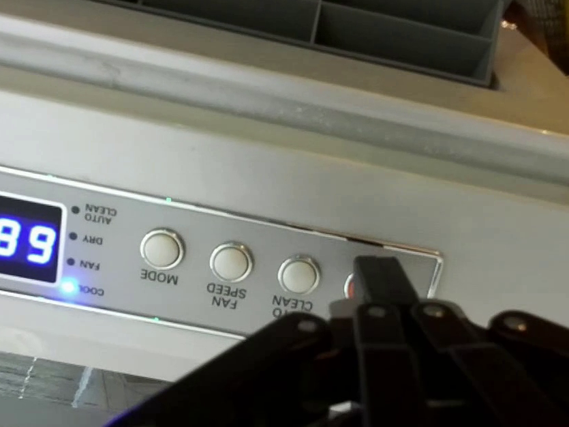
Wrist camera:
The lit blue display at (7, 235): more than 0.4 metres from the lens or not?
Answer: nope
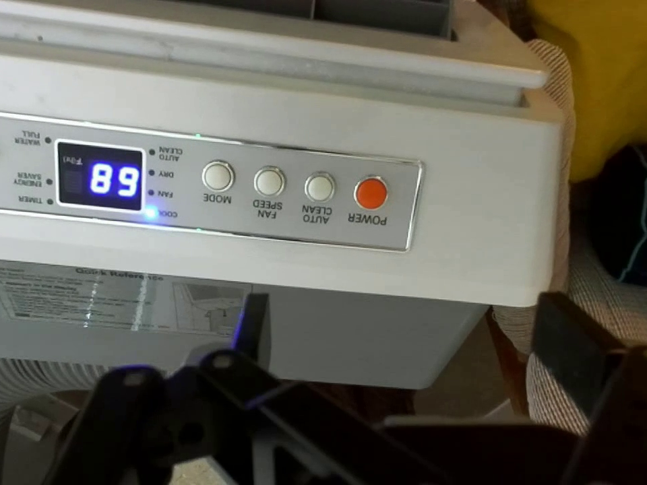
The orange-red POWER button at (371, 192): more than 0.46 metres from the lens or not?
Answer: nope
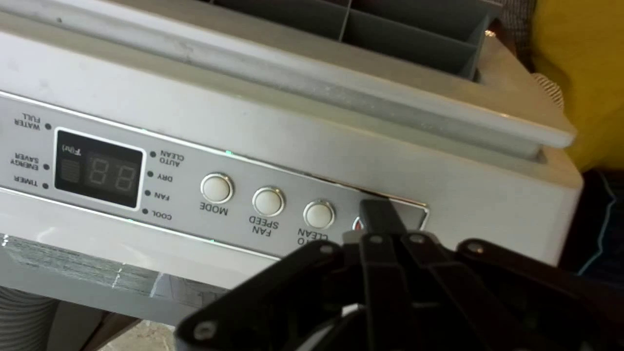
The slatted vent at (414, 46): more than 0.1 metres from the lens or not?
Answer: yep
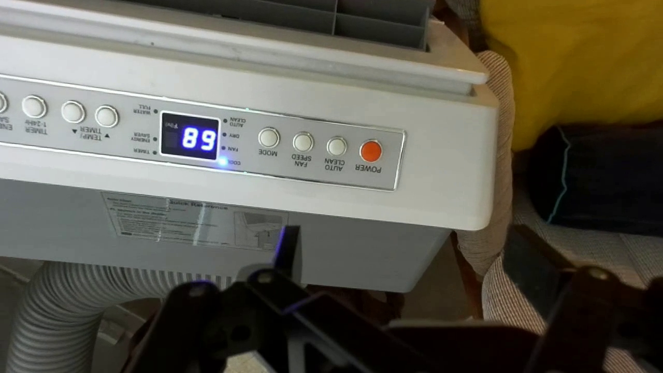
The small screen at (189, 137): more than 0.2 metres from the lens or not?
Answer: yep
